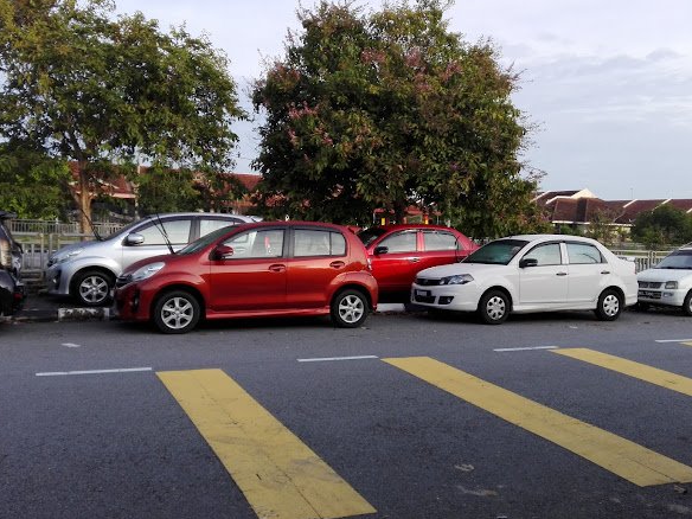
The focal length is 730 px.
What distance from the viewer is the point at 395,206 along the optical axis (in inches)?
657

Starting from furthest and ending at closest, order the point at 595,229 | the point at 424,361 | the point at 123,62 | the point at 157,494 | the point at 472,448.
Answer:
the point at 595,229
the point at 123,62
the point at 424,361
the point at 472,448
the point at 157,494

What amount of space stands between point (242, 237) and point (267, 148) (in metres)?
6.13

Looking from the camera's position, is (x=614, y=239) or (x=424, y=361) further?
(x=614, y=239)

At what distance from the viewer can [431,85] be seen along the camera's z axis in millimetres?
14735

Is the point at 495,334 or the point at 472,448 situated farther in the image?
the point at 495,334

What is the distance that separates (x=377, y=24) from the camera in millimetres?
15904

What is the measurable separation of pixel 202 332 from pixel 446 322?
14.1 ft

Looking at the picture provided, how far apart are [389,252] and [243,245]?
4.16 meters

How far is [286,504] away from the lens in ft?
14.1

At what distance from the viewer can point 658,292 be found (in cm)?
1506

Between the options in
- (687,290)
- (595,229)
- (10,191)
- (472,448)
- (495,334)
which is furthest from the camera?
(595,229)

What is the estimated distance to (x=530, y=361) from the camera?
893 centimetres

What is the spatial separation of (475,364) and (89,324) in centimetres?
609

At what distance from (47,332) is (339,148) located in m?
6.31

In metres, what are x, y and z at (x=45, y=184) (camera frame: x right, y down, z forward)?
(-10.59, -2.65, 25.97)

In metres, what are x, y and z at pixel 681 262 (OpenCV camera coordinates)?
(7.32, 0.06, 15.85)

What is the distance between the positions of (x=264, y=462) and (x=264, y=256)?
604 cm

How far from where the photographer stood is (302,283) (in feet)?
35.9

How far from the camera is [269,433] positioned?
567cm

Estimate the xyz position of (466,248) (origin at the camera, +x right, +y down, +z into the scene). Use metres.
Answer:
(2.43, -0.23, 14.75)

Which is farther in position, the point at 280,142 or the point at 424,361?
the point at 280,142

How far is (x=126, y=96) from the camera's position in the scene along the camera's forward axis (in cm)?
1945
